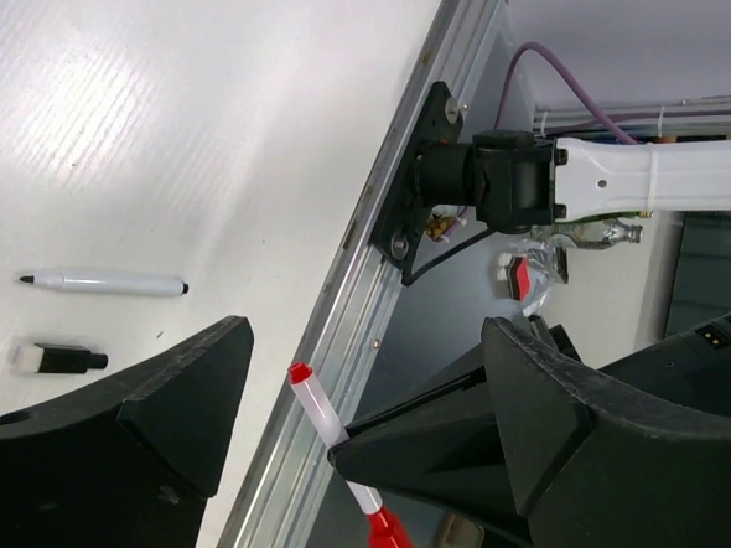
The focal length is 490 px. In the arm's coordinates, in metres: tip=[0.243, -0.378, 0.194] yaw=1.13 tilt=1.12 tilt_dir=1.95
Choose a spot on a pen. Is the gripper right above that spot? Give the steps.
Pen: pixel (71, 279)
Where the gripper would land: (95, 269)
Gap right in the image: about -0.012 m
Gap up in the image: about -0.002 m
Image right, in the arm's axes = (cos(yaw), sin(yaw)) = (cos(1.13), sin(1.13)) = (0.427, 0.904)
Image up, in the arm's axes = (-sin(yaw), cos(yaw)) = (-0.904, 0.427)
Move = gap right * image right + gap up * image up = -0.012 * (0.427, 0.904) + (-0.002) * (-0.904, 0.427) = (-0.003, -0.012) m
Target = tip + move = (0.243, -0.378) + (-0.003, -0.012) = (0.240, -0.390) m
Length of the move = sqrt((-0.003)^2 + (-0.012)^2) = 0.012 m
Lined up (within 0.02 m)? 0.012 < 0.02, so yes
